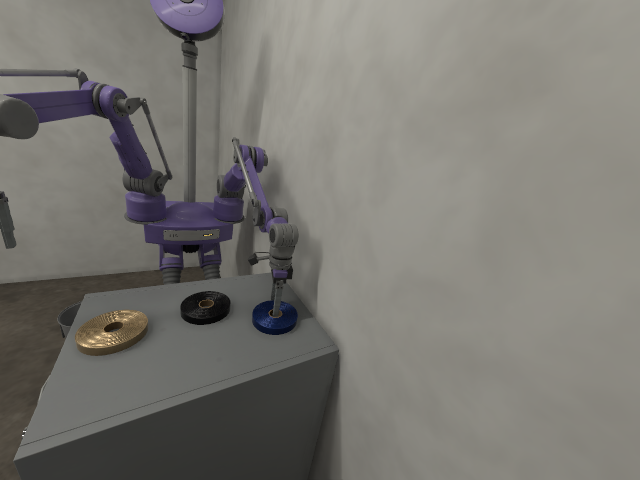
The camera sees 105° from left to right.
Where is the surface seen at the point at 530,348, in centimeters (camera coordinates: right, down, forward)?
(28.2, 14.6, 33.1)

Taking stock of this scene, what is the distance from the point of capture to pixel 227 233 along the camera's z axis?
4.164 ft

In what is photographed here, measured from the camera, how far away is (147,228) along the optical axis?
1.082m

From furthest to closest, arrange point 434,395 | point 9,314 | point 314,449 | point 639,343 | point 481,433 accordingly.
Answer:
point 9,314 > point 314,449 > point 434,395 > point 481,433 > point 639,343

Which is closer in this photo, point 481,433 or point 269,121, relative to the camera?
point 481,433

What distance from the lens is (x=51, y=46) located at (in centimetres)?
144.5

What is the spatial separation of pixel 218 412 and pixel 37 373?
1329mm

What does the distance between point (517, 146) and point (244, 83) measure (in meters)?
1.465

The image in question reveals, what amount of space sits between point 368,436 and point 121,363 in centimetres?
60.9

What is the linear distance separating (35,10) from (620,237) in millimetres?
2538

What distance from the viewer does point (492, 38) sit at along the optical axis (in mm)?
354

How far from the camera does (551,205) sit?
307mm

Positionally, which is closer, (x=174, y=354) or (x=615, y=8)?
(x=615, y=8)

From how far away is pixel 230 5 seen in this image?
5.157 ft

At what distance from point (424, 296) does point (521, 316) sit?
15.0 centimetres

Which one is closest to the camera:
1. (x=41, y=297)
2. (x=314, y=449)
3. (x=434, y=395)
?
(x=434, y=395)

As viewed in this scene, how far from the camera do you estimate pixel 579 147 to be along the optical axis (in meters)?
0.285

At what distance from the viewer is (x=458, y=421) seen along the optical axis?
420mm

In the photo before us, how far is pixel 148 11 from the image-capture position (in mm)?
1586

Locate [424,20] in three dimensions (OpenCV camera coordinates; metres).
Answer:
(0.187, -0.393, 0.442)

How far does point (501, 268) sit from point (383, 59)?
1.559 feet

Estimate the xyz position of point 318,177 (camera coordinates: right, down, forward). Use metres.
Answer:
(-0.005, -0.194, 0.766)
